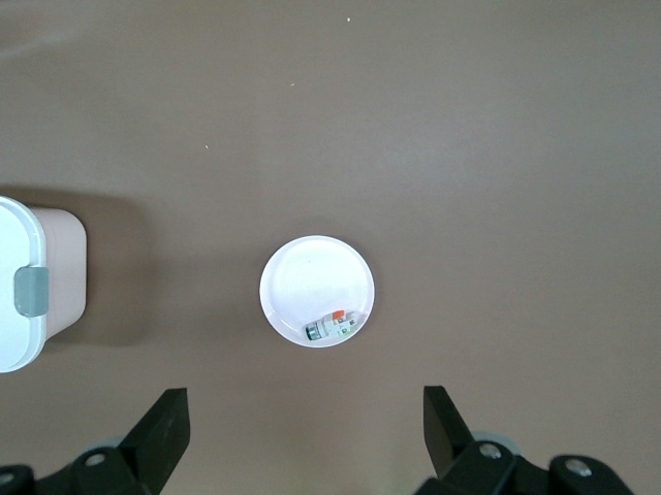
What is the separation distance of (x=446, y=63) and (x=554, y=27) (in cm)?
16.9

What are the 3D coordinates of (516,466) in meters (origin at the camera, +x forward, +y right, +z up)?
(0.100, 0.046, -0.055)

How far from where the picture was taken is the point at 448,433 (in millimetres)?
116

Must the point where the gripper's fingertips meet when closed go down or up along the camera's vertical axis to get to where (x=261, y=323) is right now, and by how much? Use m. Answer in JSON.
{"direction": "down", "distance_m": 0.065}

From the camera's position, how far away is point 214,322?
0.673 metres

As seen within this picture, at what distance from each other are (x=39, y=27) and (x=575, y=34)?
2.711 ft

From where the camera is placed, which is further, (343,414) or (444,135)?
(343,414)

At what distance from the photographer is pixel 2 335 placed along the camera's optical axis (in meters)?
0.520

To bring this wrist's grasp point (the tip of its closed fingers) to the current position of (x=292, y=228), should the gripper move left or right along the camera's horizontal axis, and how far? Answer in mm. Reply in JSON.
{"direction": "left", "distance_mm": 54}

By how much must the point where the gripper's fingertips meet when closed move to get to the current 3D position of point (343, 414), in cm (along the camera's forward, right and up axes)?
(52.5, 2.9, -22.6)

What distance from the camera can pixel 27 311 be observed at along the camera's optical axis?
20.16 inches

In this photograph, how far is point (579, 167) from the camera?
2.053ft

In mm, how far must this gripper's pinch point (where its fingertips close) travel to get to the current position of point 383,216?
502

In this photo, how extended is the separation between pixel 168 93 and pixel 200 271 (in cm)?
28.9

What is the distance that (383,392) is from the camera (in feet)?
2.236

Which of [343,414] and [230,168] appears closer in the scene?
[230,168]

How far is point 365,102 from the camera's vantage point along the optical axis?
2.040 ft

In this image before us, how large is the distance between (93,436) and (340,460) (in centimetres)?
44.1

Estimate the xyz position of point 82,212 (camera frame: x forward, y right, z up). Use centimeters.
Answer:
(65.4, -41.4, 6.0)

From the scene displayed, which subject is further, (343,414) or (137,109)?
(343,414)

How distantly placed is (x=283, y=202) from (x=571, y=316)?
51.0cm

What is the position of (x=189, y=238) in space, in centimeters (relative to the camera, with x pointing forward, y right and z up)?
(65.6, -23.6, 1.7)

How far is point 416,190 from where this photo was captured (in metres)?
0.637

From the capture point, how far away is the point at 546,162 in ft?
2.055

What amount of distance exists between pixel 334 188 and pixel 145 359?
436 mm
